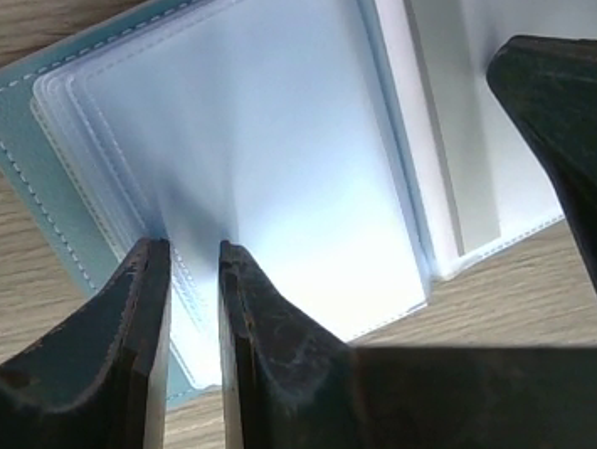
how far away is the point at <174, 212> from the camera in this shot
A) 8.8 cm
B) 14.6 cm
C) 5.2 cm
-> B
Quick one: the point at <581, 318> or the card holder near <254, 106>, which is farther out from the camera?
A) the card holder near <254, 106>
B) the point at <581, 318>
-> B
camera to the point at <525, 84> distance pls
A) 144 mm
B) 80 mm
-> A
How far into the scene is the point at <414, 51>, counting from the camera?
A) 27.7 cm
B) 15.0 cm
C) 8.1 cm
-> B
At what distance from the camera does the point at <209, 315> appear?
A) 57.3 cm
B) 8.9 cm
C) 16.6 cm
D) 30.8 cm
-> C
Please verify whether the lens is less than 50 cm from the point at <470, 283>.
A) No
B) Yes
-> B
